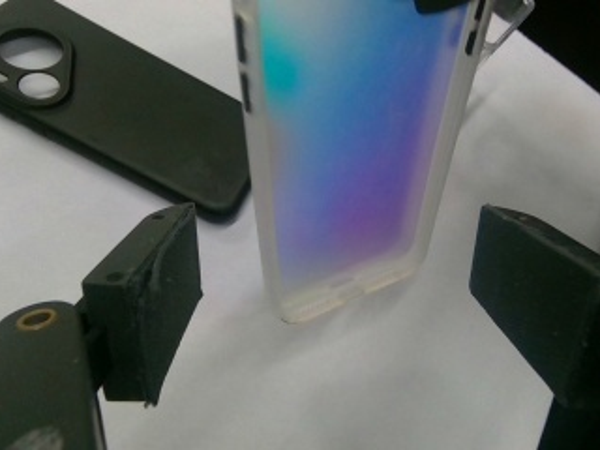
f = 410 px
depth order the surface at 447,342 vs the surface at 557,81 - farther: the surface at 557,81
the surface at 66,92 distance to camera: 200 mm
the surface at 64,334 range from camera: 61 mm
